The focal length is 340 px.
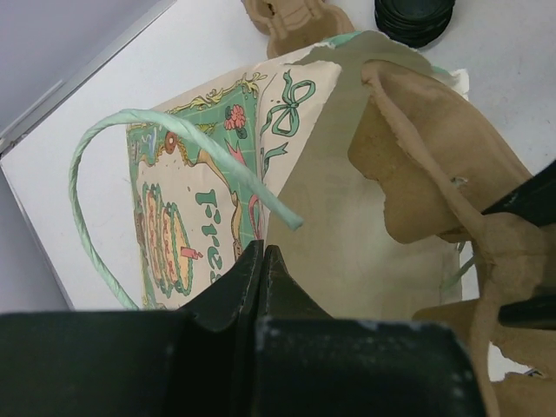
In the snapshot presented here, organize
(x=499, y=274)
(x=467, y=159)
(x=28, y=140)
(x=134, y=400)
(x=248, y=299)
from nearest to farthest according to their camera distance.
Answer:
(x=134, y=400)
(x=248, y=299)
(x=499, y=274)
(x=467, y=159)
(x=28, y=140)

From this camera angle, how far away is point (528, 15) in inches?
16.26

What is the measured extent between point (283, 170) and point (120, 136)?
1.610 ft

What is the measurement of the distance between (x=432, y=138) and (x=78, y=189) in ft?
1.837

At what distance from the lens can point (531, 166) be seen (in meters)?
0.402

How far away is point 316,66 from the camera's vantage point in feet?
0.474

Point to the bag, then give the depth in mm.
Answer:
(201,217), 207 mm

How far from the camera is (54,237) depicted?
1.878ft

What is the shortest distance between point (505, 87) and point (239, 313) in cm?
47.9

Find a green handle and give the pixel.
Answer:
[75,177]

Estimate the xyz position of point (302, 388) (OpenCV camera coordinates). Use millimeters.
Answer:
(2, 15, 30)

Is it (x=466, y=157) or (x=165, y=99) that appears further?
(x=165, y=99)

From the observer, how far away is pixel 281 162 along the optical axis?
143mm

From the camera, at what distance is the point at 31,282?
575mm

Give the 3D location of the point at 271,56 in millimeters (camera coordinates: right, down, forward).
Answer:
(-6, -195, 427)

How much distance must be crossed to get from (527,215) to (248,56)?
0.454 m

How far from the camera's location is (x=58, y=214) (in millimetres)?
573

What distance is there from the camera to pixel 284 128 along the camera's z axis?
0.144 meters

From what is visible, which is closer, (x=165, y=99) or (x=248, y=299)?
(x=248, y=299)
